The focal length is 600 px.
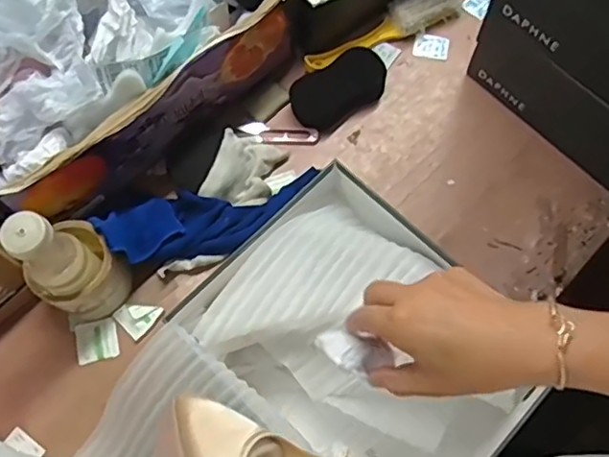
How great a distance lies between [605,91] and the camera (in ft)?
2.015

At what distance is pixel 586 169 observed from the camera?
726 millimetres

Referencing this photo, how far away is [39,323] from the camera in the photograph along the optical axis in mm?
649

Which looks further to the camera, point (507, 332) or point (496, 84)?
point (496, 84)

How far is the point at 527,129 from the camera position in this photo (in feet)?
2.463

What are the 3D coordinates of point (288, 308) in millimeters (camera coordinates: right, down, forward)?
(-15, 73, 550)

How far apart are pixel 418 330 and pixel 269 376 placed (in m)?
0.298

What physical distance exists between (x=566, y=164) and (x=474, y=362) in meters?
0.448

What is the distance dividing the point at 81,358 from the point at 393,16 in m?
0.559

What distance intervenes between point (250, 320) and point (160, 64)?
276mm

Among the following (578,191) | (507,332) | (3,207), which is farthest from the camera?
(578,191)

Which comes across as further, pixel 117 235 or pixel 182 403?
pixel 117 235

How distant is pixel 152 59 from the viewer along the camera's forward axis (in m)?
0.610

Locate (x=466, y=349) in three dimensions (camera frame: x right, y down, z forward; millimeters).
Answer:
(100, 75, 375)

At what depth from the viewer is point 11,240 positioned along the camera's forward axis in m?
0.510

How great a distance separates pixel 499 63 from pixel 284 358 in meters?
0.430

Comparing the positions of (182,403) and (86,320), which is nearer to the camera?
(182,403)

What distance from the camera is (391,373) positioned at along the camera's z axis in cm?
42.4

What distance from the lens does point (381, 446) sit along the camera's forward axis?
0.609 metres

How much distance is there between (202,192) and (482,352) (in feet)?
1.327

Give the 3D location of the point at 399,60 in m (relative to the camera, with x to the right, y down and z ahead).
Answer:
(0.123, -0.219, 0.786)

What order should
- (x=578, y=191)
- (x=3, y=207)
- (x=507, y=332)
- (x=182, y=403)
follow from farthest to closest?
(x=578, y=191)
(x=3, y=207)
(x=182, y=403)
(x=507, y=332)

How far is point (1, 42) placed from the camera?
1.967ft
